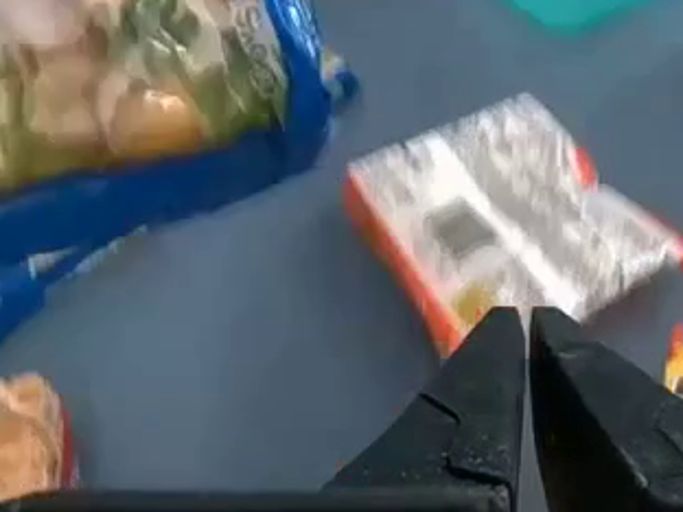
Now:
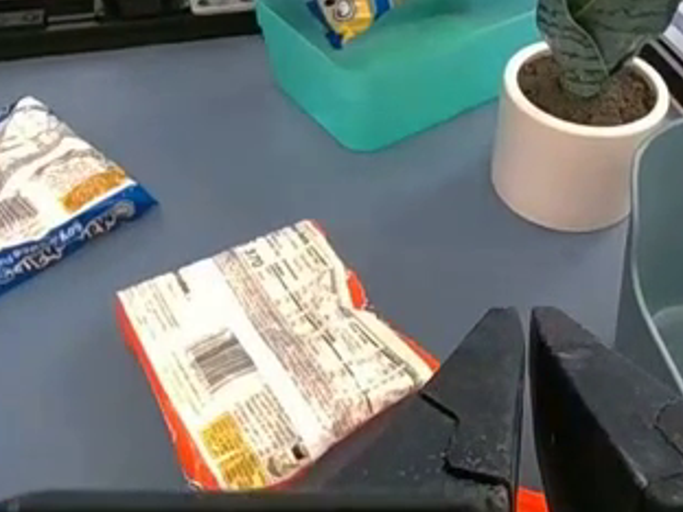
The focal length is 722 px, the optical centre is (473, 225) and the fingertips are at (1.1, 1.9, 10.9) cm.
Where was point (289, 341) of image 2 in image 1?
[530, 213]
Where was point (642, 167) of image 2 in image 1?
out of view
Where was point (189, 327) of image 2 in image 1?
[425, 198]
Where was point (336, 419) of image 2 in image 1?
[591, 288]
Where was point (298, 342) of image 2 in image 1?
[540, 214]
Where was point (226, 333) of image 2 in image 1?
[464, 204]
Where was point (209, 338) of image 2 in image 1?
[447, 208]
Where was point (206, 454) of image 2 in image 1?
[459, 321]
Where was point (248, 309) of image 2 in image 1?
[482, 182]
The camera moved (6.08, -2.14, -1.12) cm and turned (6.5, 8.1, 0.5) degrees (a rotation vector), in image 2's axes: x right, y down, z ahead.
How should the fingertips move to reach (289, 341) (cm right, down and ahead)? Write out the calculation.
In image 1: (530, 213)
Lens distortion: small
Corrected for the turn = (530, 213) rotated by (-6.5, -8.1, -0.5) degrees = (428, 295)
Disparity in x = 428 - 289 = 139 px
Pixels from centre = 428 - 473 = -45 px
Depth = (focal length * move right - pixels from centre * move ahead) / disparity = (722 * 6.08 - (-45) * (-1.12)) / 139 = (4389.76 - 50.4) / 139 = 4339.36 / 139 = 31.2 cm
Right of the camera = (x - centre x) * depth / focal length = (289 - 473) * 31.2 / 722 = -8.0 cm
Down from the camera = (y - centre y) * depth / focal length = (341 - 225) * 31.2 / 722 = 5.0 cm
From the fingertips = (right, down, depth) - fingertips = (-8.0, 5.0, 31.2) - (1.1, 1.9, 10.9) = (-9.1, 3.1, 20.3) cm
Would closing now pinch that exact spot? no
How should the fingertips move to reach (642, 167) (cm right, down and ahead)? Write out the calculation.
In image 1: out of view, so can't triangulate
Estimated depth ≈ 30.0 cm
Right of the camera = (x - centre x) * depth / focal length = (642 - 473) * 30.0 / 722 = 7.0 cm
Down from the camera = (y - centre y) * depth / focal length = (167 - 225) * 30.0 / 722 = -2.4 cm
From the fingertips = (right, down, depth) - fingertips = (7.0, -2.4, 30.0) - (1.1, 1.9, 10.9) = (5.9, -4.3, 19.1) cm
Would closing now pinch that exact spot? no
